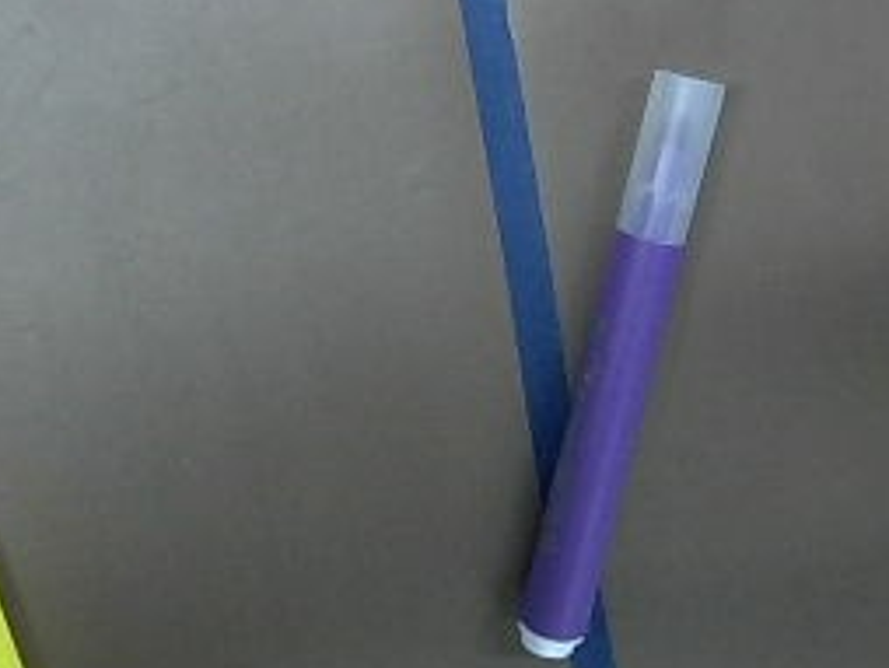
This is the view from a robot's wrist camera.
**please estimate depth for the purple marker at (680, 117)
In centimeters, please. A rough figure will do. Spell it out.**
Thirty-four centimetres

